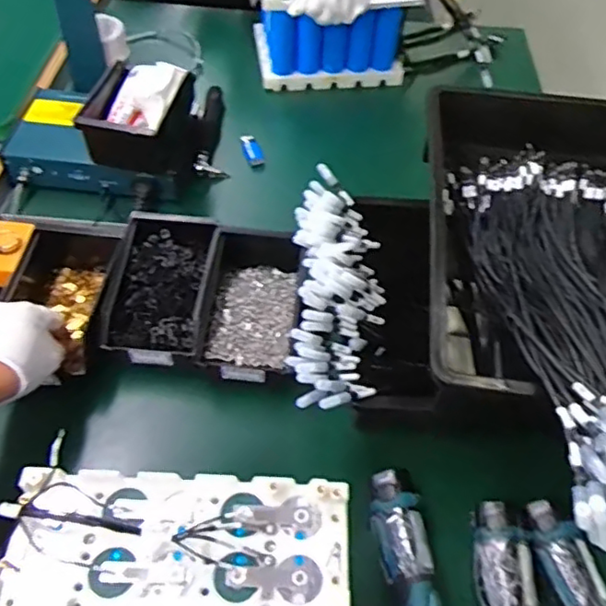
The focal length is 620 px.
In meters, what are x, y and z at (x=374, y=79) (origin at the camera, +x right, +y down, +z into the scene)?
(0.119, -0.373, 1.028)

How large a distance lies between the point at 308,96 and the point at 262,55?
0.104m

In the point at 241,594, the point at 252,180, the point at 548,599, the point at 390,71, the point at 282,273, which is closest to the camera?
the point at 241,594

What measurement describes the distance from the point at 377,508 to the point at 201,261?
0.326 metres

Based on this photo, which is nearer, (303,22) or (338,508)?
(338,508)

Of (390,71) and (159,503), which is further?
(390,71)

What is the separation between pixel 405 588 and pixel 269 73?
799 millimetres

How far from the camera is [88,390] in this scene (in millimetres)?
643

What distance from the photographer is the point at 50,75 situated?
93.9cm

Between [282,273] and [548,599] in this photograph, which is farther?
[282,273]

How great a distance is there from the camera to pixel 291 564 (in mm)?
427

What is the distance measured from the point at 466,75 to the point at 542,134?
1.164 feet

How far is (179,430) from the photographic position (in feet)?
2.156

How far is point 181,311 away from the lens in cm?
68.4

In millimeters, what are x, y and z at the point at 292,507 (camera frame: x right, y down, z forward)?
(-8, 150, 451)

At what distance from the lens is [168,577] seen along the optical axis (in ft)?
1.377

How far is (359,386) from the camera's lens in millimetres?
586

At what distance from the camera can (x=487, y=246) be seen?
26.77 inches

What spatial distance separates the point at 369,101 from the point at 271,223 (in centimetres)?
30.2

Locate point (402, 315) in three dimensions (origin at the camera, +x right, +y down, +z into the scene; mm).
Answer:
(110, 14, 682)

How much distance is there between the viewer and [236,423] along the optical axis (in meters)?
0.660

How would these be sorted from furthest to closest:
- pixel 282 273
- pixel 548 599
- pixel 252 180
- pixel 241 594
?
pixel 252 180
pixel 282 273
pixel 548 599
pixel 241 594

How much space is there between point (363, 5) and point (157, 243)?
47.0 centimetres
